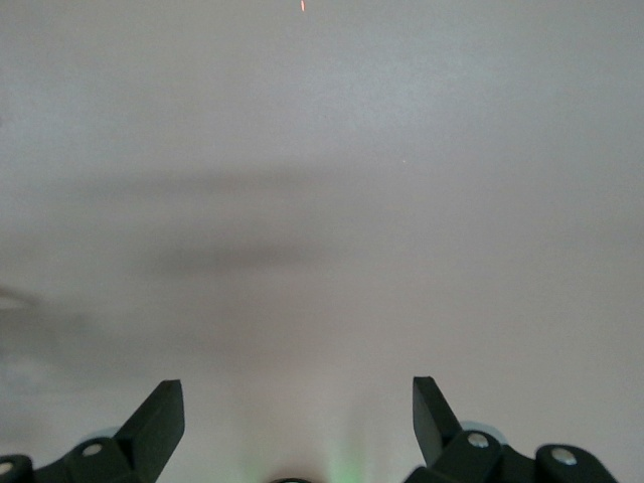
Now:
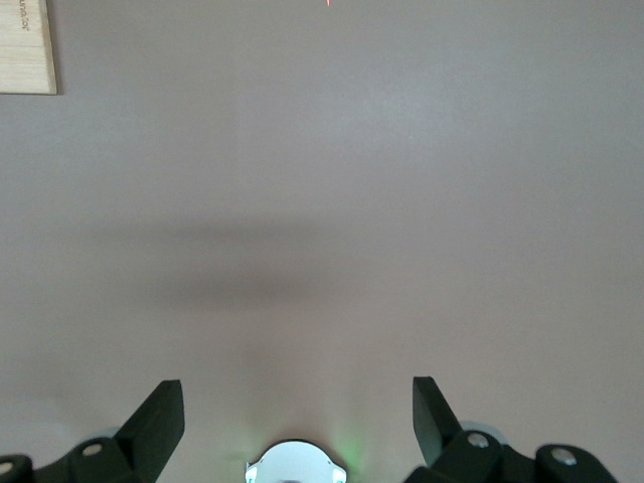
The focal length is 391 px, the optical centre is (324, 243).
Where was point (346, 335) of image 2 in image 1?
[340, 375]
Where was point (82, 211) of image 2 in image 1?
[38, 257]
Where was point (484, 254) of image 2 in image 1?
[489, 286]
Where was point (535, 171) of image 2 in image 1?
[546, 195]
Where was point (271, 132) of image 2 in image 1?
[245, 162]
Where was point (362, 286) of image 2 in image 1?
[356, 324]
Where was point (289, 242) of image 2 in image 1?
[273, 281]
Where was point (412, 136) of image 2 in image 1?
[406, 161]
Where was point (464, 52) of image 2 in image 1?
[465, 63]
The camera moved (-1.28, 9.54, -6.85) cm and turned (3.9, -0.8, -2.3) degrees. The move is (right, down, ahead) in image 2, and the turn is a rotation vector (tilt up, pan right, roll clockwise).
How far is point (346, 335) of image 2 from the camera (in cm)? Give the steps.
Same point in image 1: (340, 375)
Lens distortion: small
With the camera's turn undone = (340, 375) rotated by (-3.9, 0.8, 2.3) degrees = (340, 406)
Parallax in y = 406 - 335 = 71 px
Pixels from centre = 406 - 243 = 163 px
Depth = (focal length · move down - pixels from centre · move ahead) / parallax = (391 · 9.54 - 163 · (-6.85)) / 71 = (3730.14 - (-1116.55)) / 71 = 4846.69 / 71 = 68.3 cm
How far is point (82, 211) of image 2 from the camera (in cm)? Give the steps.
Same point in image 1: (38, 257)
Lens distortion: small
With the camera's turn undone = (38, 257) rotated by (-3.9, 0.8, 2.3) degrees = (44, 272)
Parallax in y = 272 - 211 = 61 px
Pixels from centre = 272 - 243 = 29 px
Depth = (focal length · move down - pixels from centre · move ahead) / parallax = (391 · 9.54 - 29 · (-6.85)) / 61 = (3730.14 - (-198.65)) / 61 = 3928.79 / 61 = 64.4 cm
